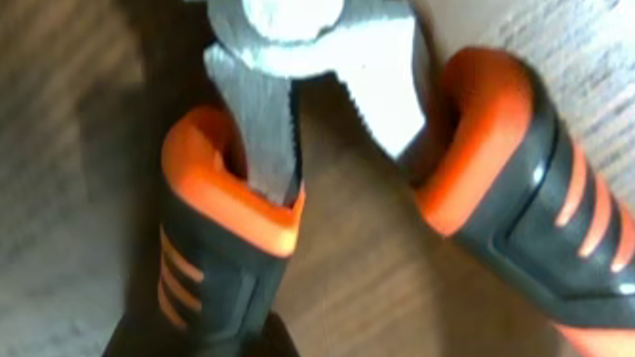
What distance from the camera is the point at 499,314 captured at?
10.8 cm

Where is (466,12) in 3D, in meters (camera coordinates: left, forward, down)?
(-0.018, 0.077, -0.020)

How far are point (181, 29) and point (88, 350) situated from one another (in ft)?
0.188

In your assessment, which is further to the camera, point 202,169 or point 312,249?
point 312,249

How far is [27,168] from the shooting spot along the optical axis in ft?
0.253

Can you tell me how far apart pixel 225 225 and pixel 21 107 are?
31 mm

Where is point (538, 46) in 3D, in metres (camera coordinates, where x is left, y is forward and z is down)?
(-0.027, 0.082, -0.017)

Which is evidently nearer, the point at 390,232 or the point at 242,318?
the point at 242,318

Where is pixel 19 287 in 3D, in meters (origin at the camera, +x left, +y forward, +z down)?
(0.045, 0.088, 0.017)

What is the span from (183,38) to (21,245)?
1.56 inches

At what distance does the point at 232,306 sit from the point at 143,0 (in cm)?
3.7

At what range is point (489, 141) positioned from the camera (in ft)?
0.213

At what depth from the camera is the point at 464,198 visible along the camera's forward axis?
6.7cm

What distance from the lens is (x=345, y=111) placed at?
79mm

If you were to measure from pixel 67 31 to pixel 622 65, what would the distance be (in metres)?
0.070

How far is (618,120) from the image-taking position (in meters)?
0.091

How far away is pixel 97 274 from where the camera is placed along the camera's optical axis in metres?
0.090

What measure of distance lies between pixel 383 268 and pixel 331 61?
1.82 inches

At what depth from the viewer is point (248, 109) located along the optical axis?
0.063m

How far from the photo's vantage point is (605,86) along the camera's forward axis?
0.286ft

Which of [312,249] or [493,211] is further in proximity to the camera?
[312,249]
